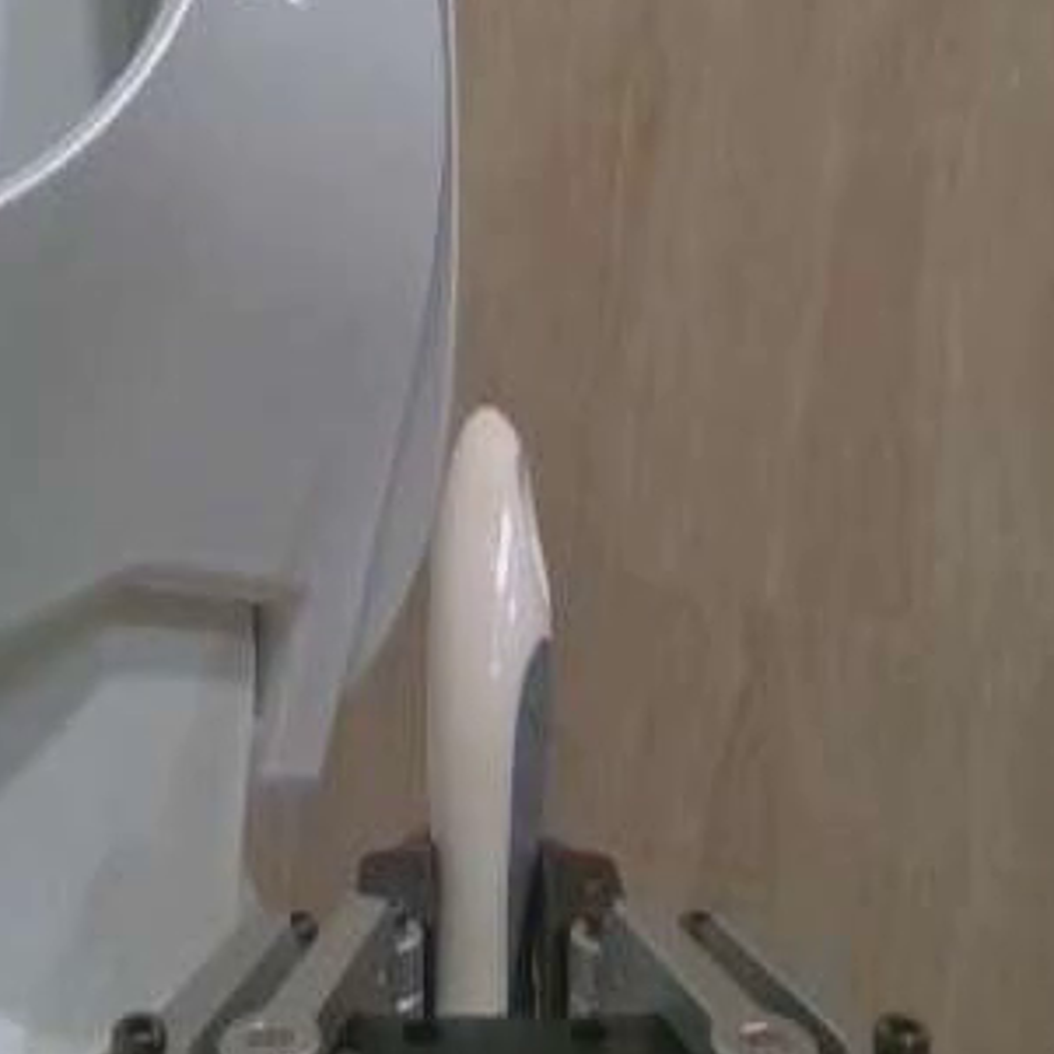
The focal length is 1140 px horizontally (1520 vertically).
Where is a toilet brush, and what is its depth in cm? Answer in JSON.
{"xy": [488, 691], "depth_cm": 19.8}
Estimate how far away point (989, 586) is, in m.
0.513
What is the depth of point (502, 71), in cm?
71.9
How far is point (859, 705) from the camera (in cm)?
54.3
